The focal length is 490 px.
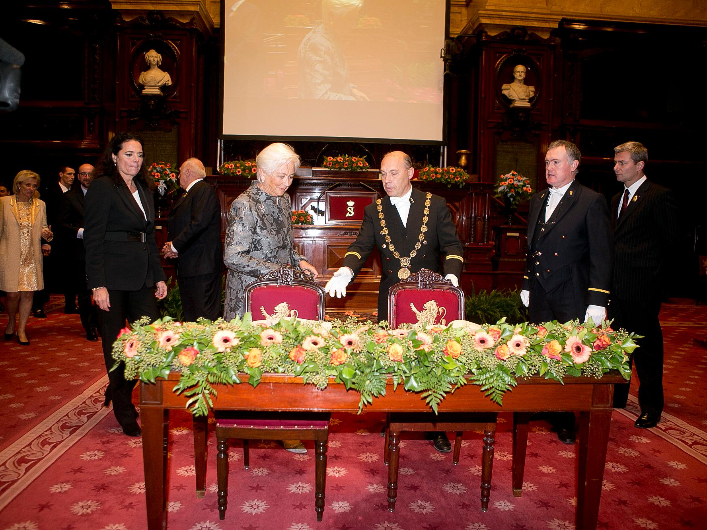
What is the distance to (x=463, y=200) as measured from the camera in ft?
25.2

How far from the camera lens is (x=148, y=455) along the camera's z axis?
1786 millimetres

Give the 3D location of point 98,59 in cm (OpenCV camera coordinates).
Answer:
(-451, -365, 854)

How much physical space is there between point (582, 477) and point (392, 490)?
0.81 metres

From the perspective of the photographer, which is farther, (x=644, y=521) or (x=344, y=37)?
(x=344, y=37)

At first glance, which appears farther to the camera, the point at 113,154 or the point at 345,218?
the point at 345,218

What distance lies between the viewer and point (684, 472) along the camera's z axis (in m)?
2.75

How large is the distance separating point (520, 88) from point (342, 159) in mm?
3645

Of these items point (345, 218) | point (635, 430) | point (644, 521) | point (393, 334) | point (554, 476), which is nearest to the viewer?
point (393, 334)

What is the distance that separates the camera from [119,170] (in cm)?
285

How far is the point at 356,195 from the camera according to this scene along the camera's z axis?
7.47 metres

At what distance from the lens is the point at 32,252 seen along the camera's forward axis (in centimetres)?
509

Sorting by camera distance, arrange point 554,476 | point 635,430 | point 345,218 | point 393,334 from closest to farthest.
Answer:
point 393,334, point 554,476, point 635,430, point 345,218

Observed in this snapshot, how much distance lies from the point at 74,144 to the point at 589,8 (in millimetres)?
9735

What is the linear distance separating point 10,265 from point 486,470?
16.5ft

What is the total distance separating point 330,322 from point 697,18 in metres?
11.1

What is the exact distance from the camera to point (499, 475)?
8.83 ft

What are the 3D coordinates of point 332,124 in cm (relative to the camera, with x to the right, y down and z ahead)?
(-39, -258, 889)

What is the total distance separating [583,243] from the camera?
9.26 feet

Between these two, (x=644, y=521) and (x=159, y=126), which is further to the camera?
(x=159, y=126)

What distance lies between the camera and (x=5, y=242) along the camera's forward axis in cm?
499

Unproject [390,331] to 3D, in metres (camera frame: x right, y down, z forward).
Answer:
(0.14, 0.25, 1.82)

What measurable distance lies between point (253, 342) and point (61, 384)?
3.17 m
